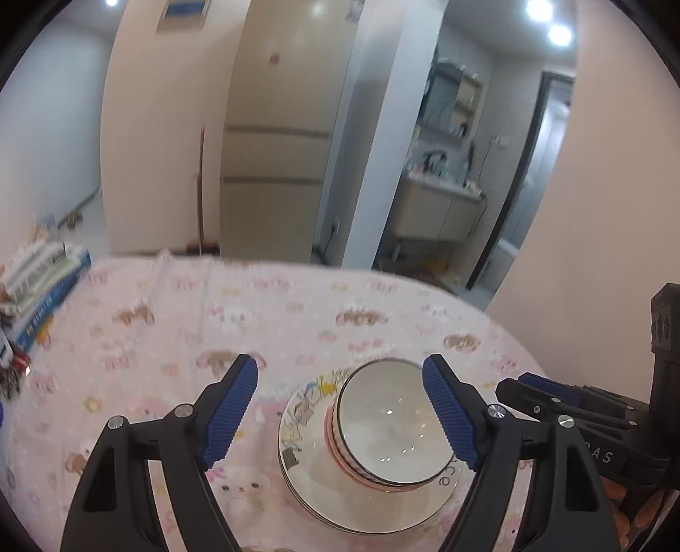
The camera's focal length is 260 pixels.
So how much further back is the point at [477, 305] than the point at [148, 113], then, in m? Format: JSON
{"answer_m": 0.995}
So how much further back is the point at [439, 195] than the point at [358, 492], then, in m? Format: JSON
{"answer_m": 1.442}
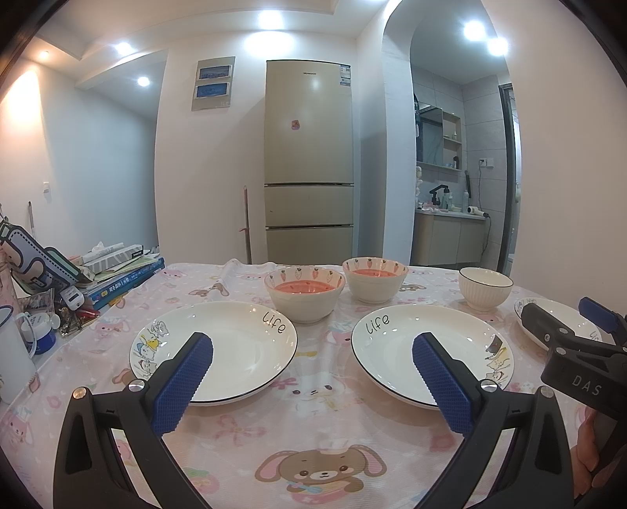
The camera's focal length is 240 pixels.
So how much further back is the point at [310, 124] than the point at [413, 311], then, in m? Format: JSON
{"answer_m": 0.888}
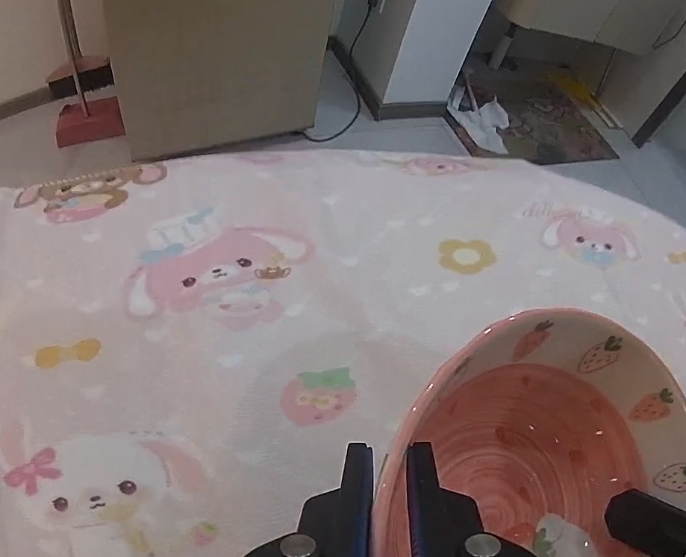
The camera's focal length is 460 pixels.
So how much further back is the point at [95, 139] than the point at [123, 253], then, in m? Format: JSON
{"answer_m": 0.970}
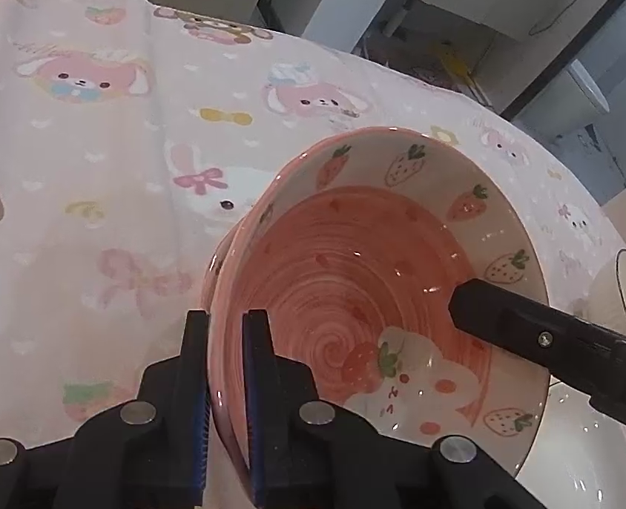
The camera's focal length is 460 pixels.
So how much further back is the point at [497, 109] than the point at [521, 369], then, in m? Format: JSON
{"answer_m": 2.022}
